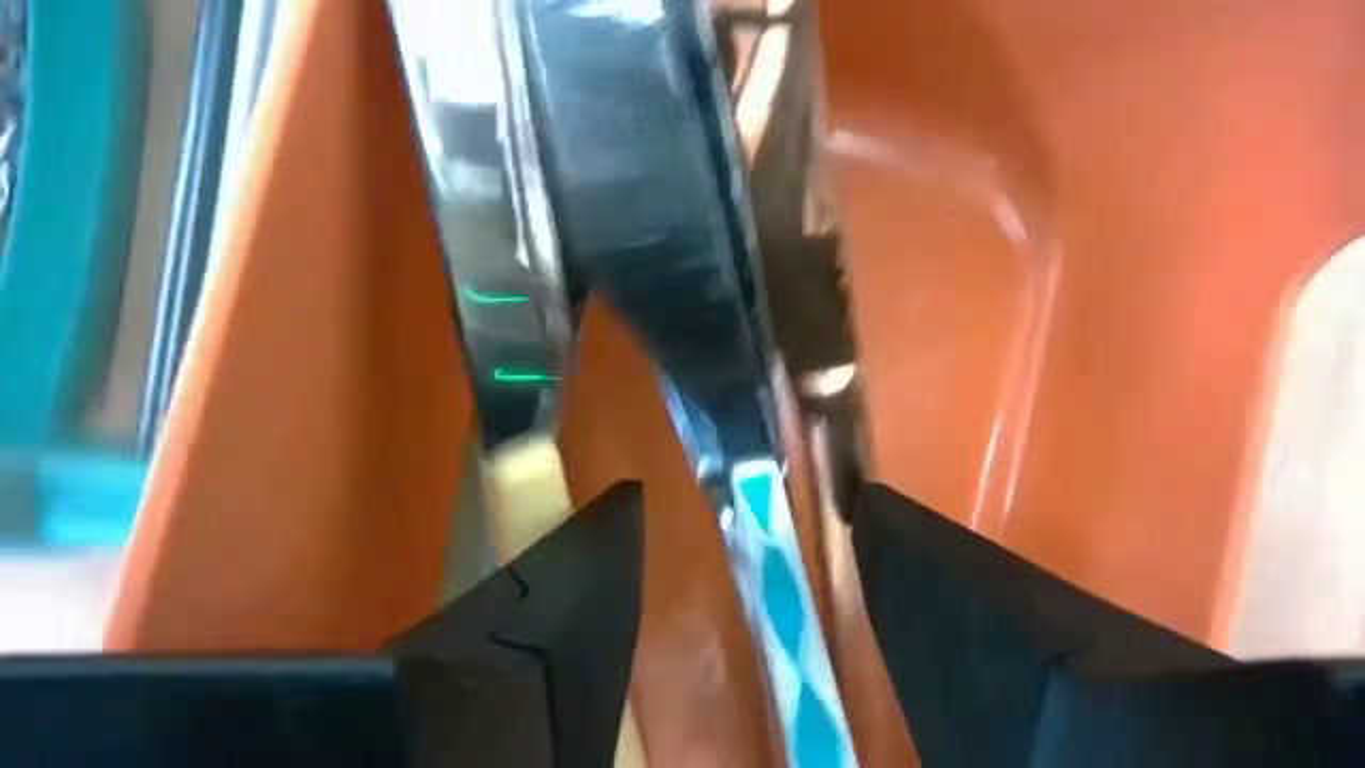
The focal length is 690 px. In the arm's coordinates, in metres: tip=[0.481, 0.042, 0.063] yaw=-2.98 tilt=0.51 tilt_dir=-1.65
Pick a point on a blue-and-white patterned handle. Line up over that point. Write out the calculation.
Blue-and-white patterned handle: pixel (773, 587)
Where the gripper would land: (752, 510)
Gap right in the picture ~ 0.001 m
Gap up in the picture ~ -0.011 m
Picture right, in the arm's axes = (cos(yaw), sin(yaw)) = (cos(-2.98), sin(-2.98)) = (-0.987, -0.161)
Picture up, in the arm's axes = (-sin(yaw), cos(yaw)) = (0.161, -0.987)
Move = gap right * picture right + gap up * picture up = 0.001 * (-0.987, -0.161) + (-0.011) * (0.161, -0.987) = (-0.003, 0.011) m
Goal = tip + move = (0.481, 0.042) + (-0.003, 0.011) = (0.478, 0.053) m
Distance to move = sqrt((-0.003)**2 + 0.011**2) = 0.011 m
Already lined up (within 0.02 m)? 0.011 < 0.02, so yes
